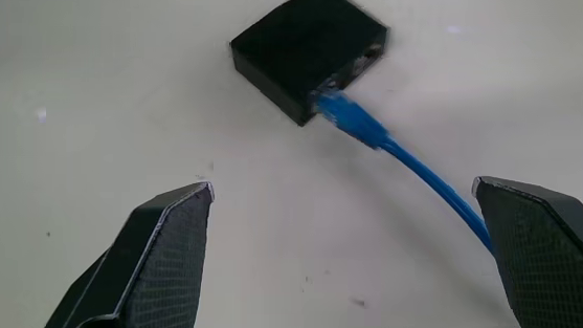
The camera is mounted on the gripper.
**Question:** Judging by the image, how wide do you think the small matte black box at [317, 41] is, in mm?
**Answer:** 56 millimetres

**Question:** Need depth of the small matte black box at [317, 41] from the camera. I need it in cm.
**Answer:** 17.7 centimetres

